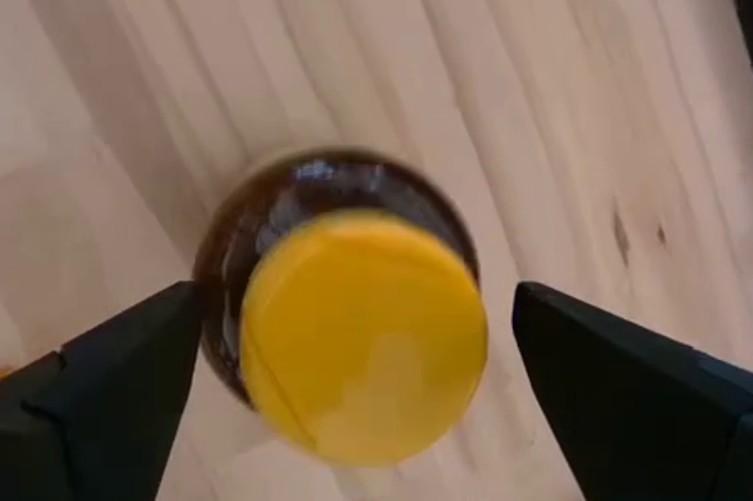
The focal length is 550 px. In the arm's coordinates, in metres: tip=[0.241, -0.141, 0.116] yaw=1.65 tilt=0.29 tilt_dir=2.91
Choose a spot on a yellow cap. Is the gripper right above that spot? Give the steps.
Yellow cap: at (362, 308)
Where the gripper would land: (364, 301)
Gap right in the image: about -0.003 m
Gap up in the image: about 0.001 m
Image right, in the arm's axes = (cos(yaw), sin(yaw)) = (cos(1.65), sin(1.65)) = (-0.079, 0.997)
Image up, in the arm's axes = (-sin(yaw), cos(yaw)) = (-0.997, -0.079)
Move = gap right * image right + gap up * image up = -0.003 * (-0.079, 0.997) + 0.001 * (-0.997, -0.079) = (-0.001, -0.003) m
Goal = tip + move = (0.241, -0.141) + (-0.001, -0.003) = (0.240, -0.144) m
Distance to move = sqrt((-0.001)^2 + (-0.003)^2) = 0.003 m
Lined up (within 0.02 m)? 0.003 < 0.02, so yes
